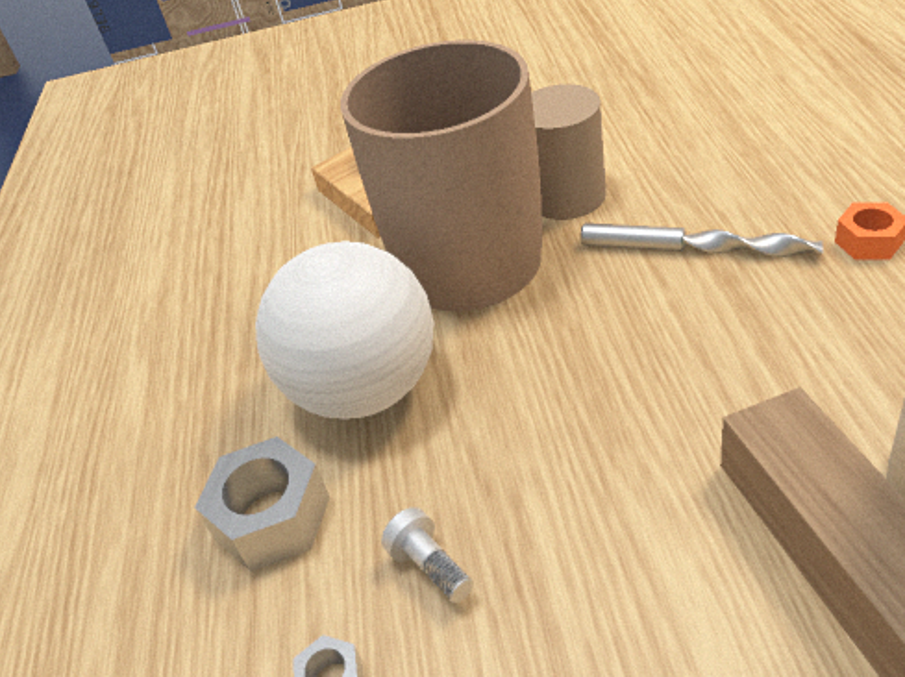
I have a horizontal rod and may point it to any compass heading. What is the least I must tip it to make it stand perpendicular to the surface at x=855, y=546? 90°
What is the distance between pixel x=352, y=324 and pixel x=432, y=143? 62 millimeters
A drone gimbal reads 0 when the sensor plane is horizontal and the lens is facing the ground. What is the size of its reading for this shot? 47°
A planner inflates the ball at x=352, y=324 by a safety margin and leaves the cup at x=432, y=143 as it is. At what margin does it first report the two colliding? 13 millimeters
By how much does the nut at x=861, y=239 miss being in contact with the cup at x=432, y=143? 102 millimeters
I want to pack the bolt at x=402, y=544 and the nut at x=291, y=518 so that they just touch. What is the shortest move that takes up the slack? 24 millimeters
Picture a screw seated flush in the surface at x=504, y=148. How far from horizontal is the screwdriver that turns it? 0°
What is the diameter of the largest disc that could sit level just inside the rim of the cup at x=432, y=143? 59 millimeters
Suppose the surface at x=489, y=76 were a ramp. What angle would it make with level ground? 90°
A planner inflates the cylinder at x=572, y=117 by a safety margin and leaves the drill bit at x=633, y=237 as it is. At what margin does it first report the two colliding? 13 millimeters
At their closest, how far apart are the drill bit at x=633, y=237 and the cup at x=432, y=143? 14 millimeters
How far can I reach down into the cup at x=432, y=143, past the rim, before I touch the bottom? 73 millimeters
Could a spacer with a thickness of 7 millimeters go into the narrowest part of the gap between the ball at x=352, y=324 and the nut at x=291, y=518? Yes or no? yes
